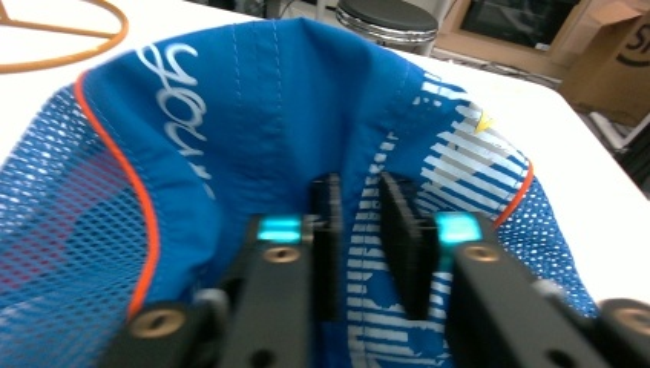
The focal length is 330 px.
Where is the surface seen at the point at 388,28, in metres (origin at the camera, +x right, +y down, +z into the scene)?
(0.184, -0.446, 0.944)

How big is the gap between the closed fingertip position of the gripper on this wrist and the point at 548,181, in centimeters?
20.5

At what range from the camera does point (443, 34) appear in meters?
2.29

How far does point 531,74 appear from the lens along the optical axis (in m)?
2.30

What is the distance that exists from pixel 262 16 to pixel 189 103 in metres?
1.62

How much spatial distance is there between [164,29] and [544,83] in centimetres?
259.4

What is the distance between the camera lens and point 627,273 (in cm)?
18.9

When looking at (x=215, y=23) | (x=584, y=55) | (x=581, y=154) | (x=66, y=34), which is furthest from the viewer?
(x=584, y=55)

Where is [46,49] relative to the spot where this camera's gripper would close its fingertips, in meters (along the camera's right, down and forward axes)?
(-0.205, -0.104, 0.121)

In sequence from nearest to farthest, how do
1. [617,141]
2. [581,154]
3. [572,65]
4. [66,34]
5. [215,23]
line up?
[66,34]
[581,154]
[215,23]
[617,141]
[572,65]

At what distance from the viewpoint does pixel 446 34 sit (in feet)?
7.50

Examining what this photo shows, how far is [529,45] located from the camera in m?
2.22

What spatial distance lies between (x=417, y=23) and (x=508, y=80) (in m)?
0.70

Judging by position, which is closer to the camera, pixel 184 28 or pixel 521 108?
pixel 184 28

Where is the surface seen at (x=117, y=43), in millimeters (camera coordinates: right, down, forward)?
(-160, -109, 256)

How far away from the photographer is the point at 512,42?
2.24 metres

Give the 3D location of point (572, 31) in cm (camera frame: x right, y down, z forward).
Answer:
(157.2, -97.1, 208.9)

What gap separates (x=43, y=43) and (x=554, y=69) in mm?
2774

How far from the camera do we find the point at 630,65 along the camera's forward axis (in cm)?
172.8

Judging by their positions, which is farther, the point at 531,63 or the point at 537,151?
the point at 531,63

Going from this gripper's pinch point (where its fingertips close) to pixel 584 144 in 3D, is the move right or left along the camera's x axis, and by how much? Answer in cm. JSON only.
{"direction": "right", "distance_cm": 22.9}

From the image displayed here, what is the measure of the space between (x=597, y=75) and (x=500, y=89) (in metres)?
2.01

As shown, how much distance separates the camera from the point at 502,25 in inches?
86.34

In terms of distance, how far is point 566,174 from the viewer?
0.26m

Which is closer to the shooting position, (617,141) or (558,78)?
(617,141)

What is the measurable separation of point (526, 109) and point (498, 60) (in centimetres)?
236.0
